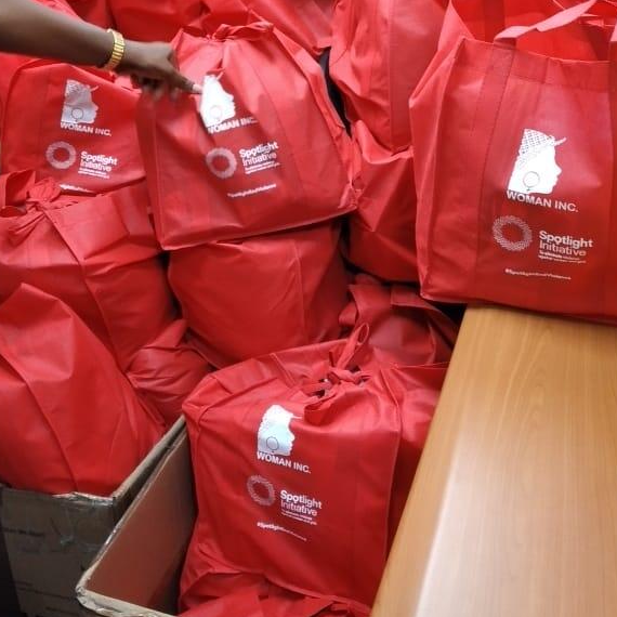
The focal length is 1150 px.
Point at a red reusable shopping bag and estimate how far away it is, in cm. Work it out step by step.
Pixel: (555, 169)
Endpoints: (547, 21), (562, 313)
Size in pixels = √((562 − 547)² + (313 − 21)²) = 292 px
Real size ≈ 38.2 cm
Distance = focal length × real size ÷ size in pixels = 1150 × 38.2 ÷ 292 = 150.4 cm
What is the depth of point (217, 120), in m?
1.712
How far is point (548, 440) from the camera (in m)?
1.368
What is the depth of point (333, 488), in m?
1.587
